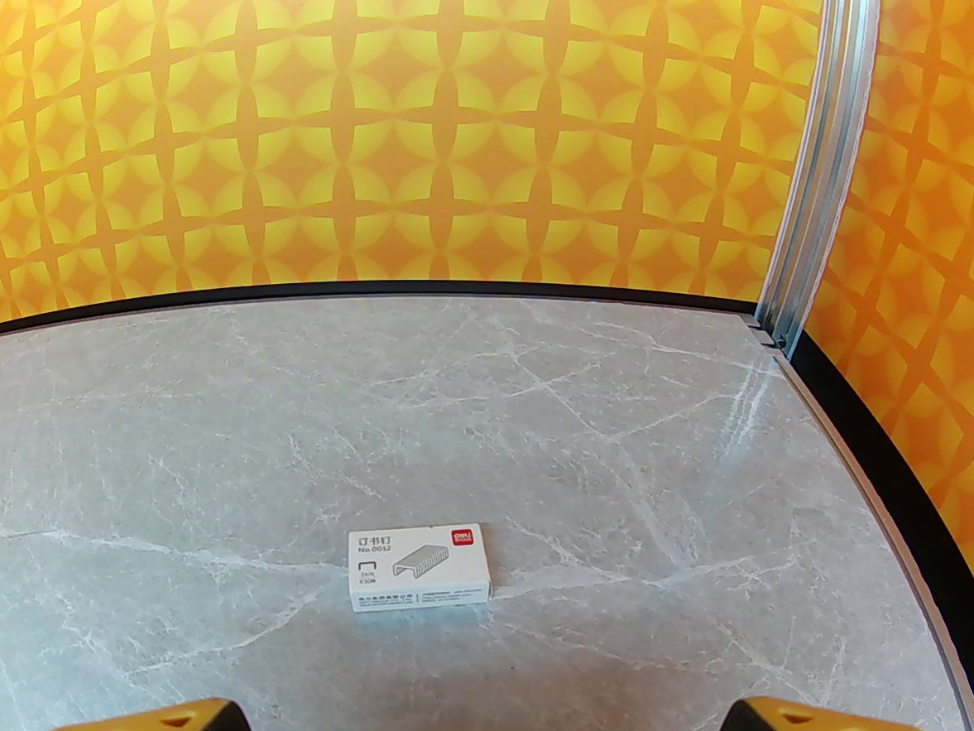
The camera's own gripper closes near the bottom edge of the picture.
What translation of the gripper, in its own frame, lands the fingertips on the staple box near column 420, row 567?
Left: 2.3 centimeters, down: 5.4 centimeters, forward: 11.0 centimeters.
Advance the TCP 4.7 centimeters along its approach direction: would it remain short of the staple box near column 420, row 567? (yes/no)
Yes.
